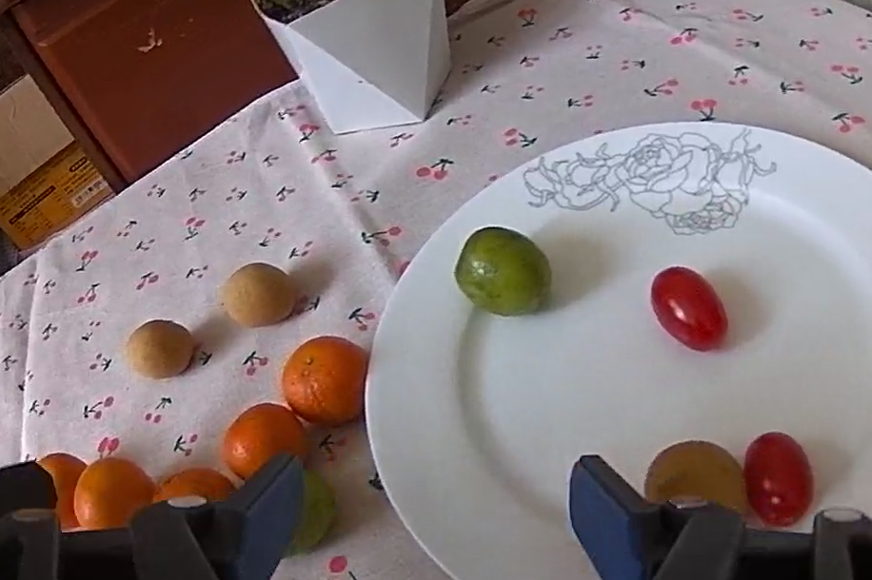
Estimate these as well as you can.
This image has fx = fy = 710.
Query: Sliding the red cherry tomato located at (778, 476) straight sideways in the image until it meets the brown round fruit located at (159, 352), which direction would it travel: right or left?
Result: left
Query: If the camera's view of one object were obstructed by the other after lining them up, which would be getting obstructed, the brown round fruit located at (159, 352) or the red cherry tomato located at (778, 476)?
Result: the brown round fruit
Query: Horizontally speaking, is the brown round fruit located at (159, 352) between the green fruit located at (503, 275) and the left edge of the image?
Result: yes
